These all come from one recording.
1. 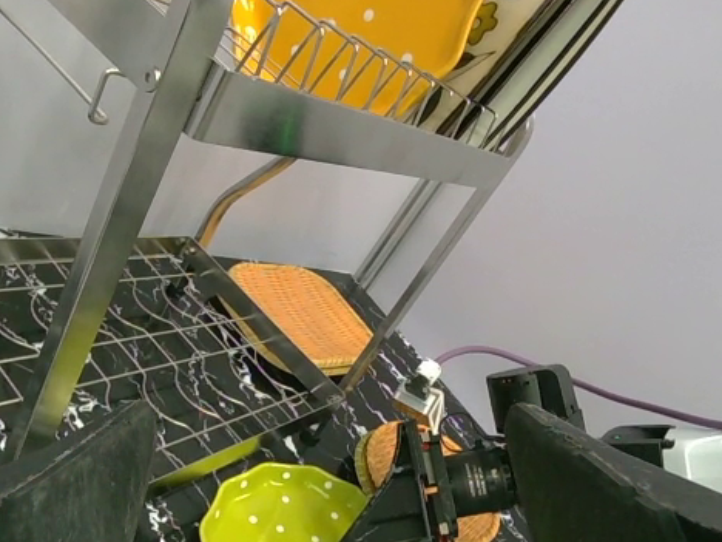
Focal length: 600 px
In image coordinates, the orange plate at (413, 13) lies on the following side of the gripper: right.
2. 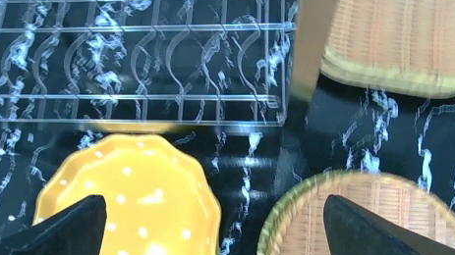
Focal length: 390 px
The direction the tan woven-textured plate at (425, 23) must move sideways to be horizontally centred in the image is left.
